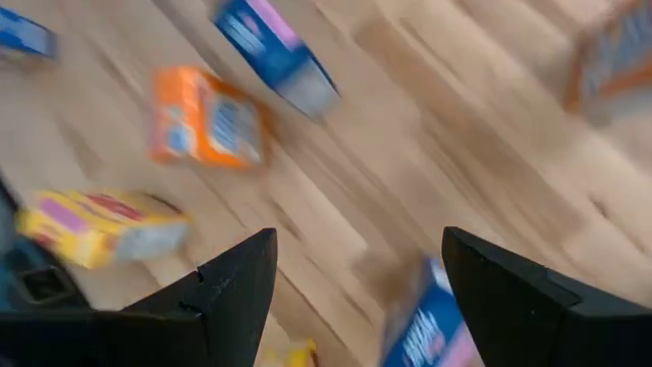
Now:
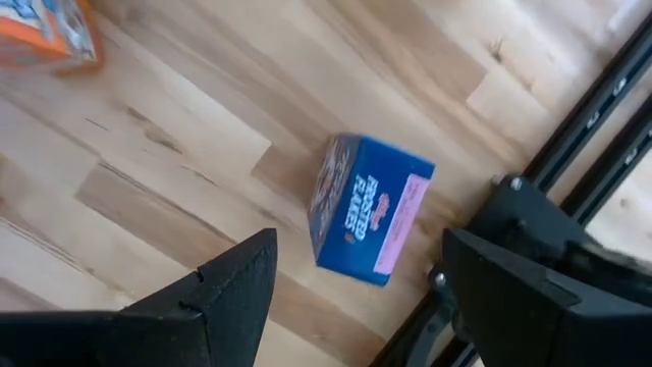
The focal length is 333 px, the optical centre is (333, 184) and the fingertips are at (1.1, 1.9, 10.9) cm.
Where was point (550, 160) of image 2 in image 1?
out of view
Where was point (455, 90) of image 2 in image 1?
[549, 231]
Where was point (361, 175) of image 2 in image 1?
[422, 310]
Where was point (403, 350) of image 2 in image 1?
out of view
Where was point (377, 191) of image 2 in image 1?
[434, 328]
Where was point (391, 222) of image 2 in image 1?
[444, 357]
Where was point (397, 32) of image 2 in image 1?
[499, 176]
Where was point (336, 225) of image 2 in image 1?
[398, 345]
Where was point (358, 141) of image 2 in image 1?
[428, 282]
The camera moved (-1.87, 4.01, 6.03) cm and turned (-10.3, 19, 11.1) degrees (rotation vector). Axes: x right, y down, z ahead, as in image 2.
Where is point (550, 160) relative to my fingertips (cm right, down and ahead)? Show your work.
In image 1: out of view, so can't triangulate
Depth ≈ 29.8 cm
Right of the camera ≈ 19.6 cm
Down from the camera ≈ -2.2 cm
From the fingertips = (right, down, depth) - fingertips = (19.6, -2.2, 29.8) - (1.1, 1.9, 10.9) = (18.5, -4.1, 18.9) cm
Would closing now pinch that exact spot? no
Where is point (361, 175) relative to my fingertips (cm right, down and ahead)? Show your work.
In image 1: (422, 310)
Lens distortion: small
Without the rotation = (422, 310) rotated by (10.3, -19, -11.1) degrees = (324, 234)
Shift in y = 234 - 175 = 59 px
Pixels from centre = 234 - 184 = 50 px
Depth = (focal length · move down - pixels from centre · move ahead) / shift = (333 · 4.01 - 50 · 6.03) / 59 = (1335.33 - 301.5) / 59 = 1033.83 / 59 = 17.5 cm
Right of the camera = (x - centre x) · depth / focal length = (361 - 333) · 17.5 / 333 = 1.5 cm
Down from the camera = (y - centre y) · depth / focal length = (175 - 184) · 17.5 / 333 = -0.5 cm
From the fingertips = (right, down, depth) - fingertips = (1.5, -0.5, 17.5) - (1.1, 1.9, 10.9) = (0.4, -2.4, 6.6) cm
Would closing now pinch that exact spot? no
